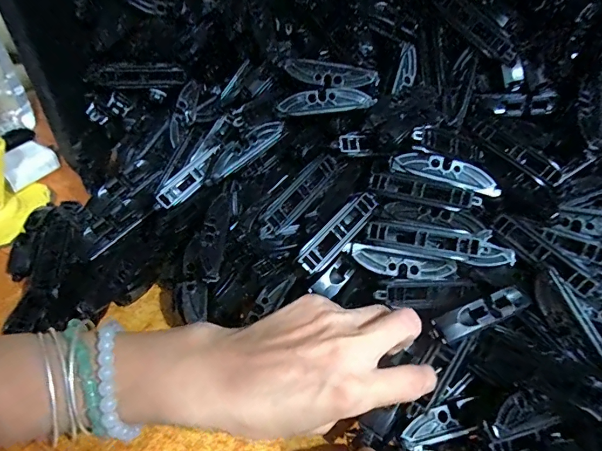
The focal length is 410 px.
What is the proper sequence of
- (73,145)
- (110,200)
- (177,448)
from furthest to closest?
(73,145) > (110,200) > (177,448)

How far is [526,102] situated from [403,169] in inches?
5.15

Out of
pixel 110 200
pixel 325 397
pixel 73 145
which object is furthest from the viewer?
pixel 73 145

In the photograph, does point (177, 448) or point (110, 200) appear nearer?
point (177, 448)

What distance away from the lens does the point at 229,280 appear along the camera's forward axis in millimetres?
295

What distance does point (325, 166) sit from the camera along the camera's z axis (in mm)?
300

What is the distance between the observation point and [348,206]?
289 millimetres

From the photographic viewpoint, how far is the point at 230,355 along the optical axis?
214 mm

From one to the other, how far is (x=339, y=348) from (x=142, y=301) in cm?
19.5

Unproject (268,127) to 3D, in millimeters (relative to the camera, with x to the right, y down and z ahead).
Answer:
(-27, -81, 338)

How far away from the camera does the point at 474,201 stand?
29.2 centimetres

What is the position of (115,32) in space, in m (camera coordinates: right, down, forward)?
(-0.170, -0.177, 0.374)

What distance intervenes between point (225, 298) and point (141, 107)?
0.203 metres

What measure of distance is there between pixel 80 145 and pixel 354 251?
0.278 meters

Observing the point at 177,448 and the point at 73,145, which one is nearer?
the point at 177,448

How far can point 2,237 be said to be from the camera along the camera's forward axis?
14.30 inches

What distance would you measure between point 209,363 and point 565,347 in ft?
0.722

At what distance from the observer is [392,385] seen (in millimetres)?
207

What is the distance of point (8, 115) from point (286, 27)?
1.104 feet

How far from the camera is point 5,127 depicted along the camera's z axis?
1.536 feet

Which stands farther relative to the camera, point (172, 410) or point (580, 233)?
point (580, 233)

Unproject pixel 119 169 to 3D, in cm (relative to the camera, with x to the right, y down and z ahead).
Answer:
(-15.9, -4.9, 35.8)

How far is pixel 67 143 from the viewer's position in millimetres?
382
